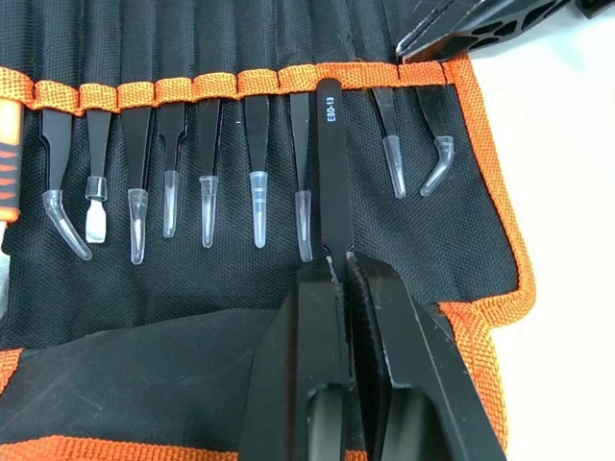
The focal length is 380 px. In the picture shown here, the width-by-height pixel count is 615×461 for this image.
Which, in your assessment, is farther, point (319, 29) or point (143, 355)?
point (319, 29)

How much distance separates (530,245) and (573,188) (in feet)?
0.086

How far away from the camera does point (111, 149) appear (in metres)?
0.126

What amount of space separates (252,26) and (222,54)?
0.052 ft

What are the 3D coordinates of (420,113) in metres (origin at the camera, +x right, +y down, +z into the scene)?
(0.040, -0.041, 0.134)

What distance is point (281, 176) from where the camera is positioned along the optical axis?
0.124 m

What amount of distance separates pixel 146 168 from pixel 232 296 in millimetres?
51

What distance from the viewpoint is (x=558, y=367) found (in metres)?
0.109

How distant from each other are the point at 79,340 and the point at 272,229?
0.209ft

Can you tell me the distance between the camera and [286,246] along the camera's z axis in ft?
0.383

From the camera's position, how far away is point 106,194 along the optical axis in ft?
0.398

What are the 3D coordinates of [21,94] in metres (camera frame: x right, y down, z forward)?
(-0.094, -0.045, 0.124)

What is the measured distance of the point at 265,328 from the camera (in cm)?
10.2

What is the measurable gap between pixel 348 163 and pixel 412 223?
2.8 centimetres

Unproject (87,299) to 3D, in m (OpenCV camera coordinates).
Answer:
(-0.067, 0.021, 0.114)

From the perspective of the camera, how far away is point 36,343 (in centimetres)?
11.0

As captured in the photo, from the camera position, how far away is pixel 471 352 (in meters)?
0.094

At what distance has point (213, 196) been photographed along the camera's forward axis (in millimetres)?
121

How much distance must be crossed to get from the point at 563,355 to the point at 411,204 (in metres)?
0.063

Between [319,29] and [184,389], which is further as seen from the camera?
[319,29]

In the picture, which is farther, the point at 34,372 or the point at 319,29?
the point at 319,29
